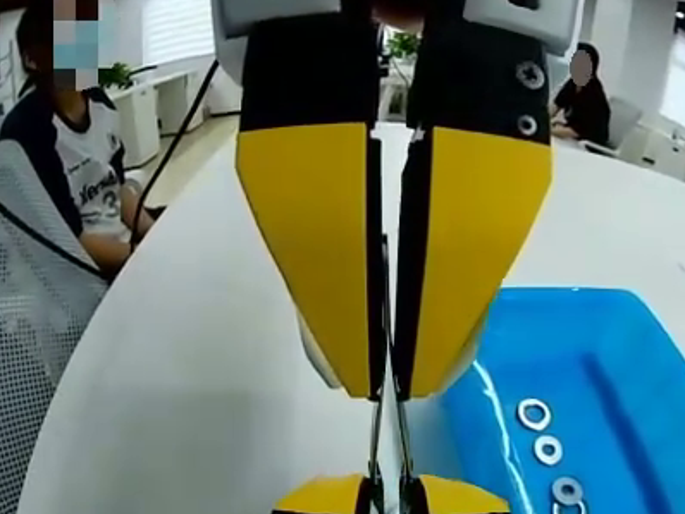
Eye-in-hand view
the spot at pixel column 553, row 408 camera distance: 0.15 m
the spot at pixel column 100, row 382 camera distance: 0.17 m
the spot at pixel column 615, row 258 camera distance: 0.29 m
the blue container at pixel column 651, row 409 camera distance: 0.12 m
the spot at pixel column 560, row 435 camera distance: 0.14 m
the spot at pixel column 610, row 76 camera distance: 2.79 m
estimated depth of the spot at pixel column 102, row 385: 0.17 m
